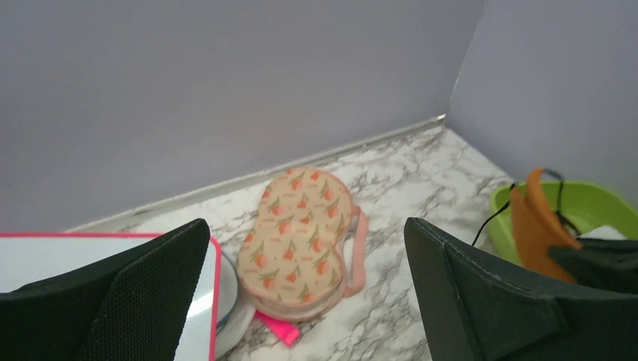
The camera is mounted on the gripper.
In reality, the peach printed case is 8.6 in wide.
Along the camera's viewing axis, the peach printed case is 21.8 in out.
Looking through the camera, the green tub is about 25.7 in away.
